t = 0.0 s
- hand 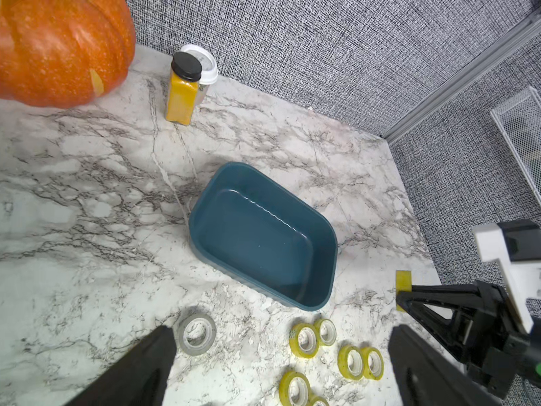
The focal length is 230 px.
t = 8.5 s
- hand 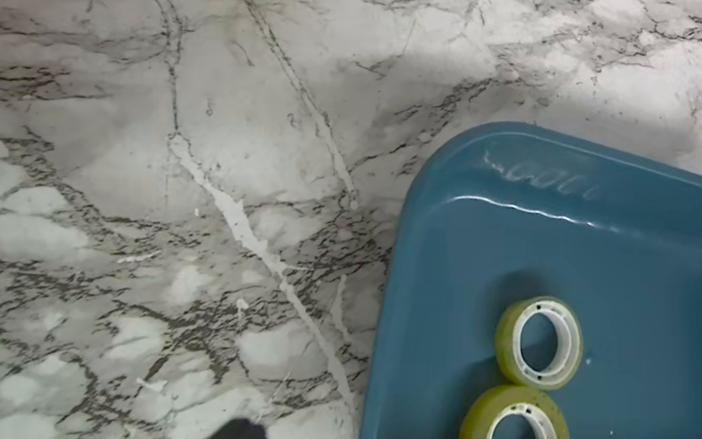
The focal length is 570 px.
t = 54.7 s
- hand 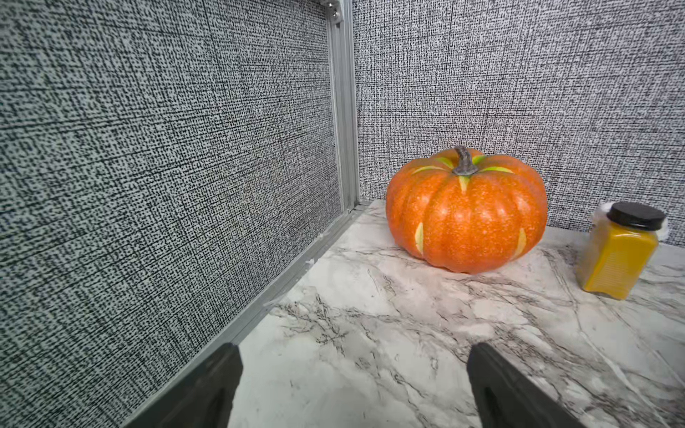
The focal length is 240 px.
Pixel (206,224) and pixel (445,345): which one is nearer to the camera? pixel (445,345)
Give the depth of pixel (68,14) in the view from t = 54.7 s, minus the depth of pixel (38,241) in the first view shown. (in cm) -8.9 cm
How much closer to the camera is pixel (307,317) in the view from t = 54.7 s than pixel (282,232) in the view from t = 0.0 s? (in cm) 13.7 cm
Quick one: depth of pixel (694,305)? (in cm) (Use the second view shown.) approximately 29.2 cm
